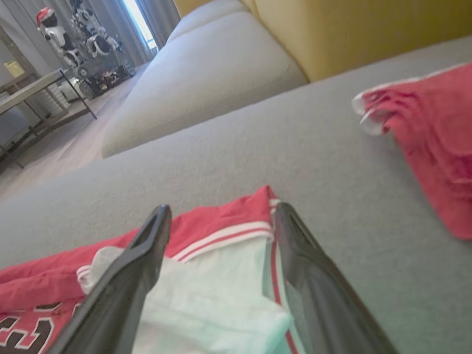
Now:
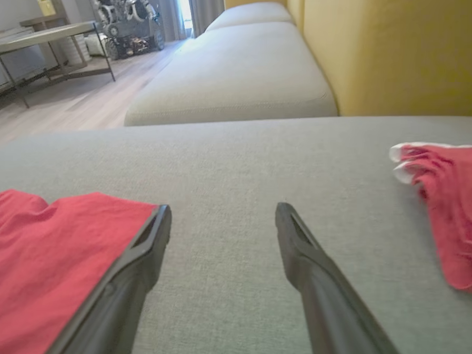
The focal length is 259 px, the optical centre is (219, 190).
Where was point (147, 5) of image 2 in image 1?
[107, 38]
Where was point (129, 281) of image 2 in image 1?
on the gripper
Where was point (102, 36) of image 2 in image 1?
[74, 80]
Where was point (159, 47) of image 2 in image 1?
[130, 74]
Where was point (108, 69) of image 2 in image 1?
[87, 109]
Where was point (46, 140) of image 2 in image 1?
[25, 196]
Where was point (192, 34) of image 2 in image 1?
[159, 52]
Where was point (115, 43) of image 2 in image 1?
[88, 83]
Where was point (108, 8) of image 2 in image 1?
[73, 52]
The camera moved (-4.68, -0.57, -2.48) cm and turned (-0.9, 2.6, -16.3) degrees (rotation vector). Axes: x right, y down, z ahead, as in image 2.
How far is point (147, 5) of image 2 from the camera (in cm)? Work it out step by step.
Match in image 1: (107, 38)
Lens distortion: small
Without the rotation = (107, 38) rotated by (0.9, -2.6, 16.3) degrees = (141, 2)
Disparity in x = 141 - 147 = -6 px, too small to triangulate
Estimated depth ≈ 293.3 cm
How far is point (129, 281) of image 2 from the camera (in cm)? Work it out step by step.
Match in image 1: it moves with the camera, so can't triangulate
Estimated depth ≈ 7.2 cm
